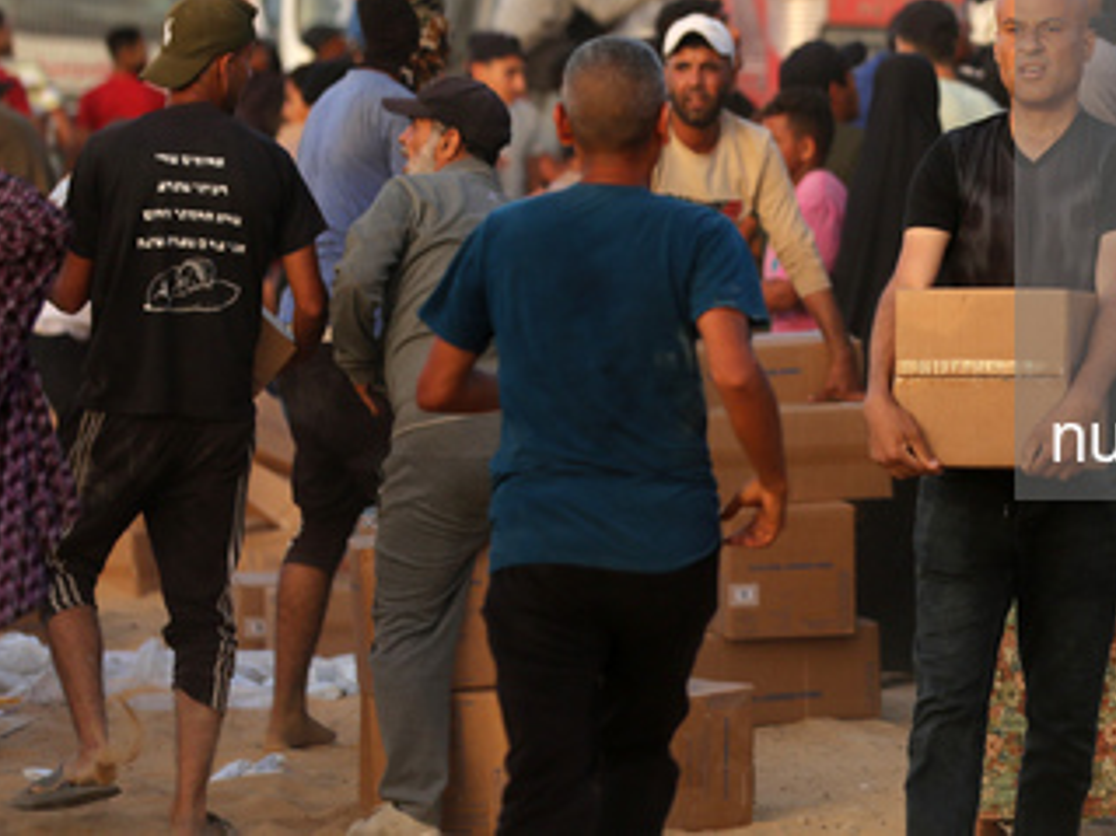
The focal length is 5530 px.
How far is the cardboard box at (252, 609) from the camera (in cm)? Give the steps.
Edge pixels: (255, 571), (252, 649)
Actual size ≈ 25.1 cm
Size in the image = √((255 − 252)² + (649 − 571)²) = 78 px
Distance from the camera = focal length × actual size ÷ size in the image = 5530 × 25.1 ÷ 78 = 1779.5 cm
